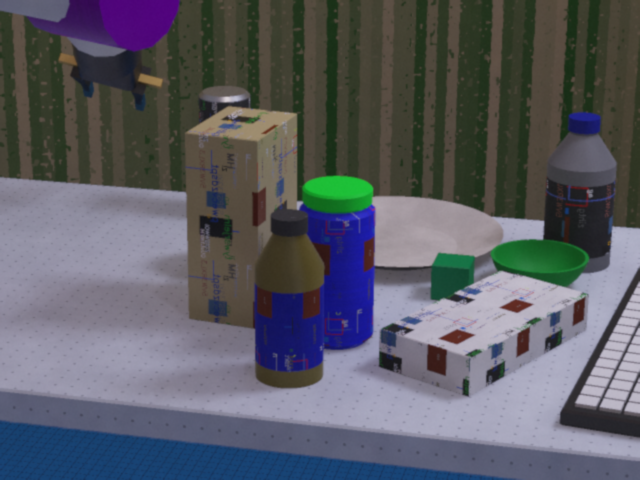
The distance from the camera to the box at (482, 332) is 1.37 meters.
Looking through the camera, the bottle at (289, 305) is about 1.32 meters away.
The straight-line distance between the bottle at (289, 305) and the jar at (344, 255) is 0.09 meters.
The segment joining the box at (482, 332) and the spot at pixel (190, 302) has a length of 0.27 meters.
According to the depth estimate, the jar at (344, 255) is 1.39 meters from the camera.
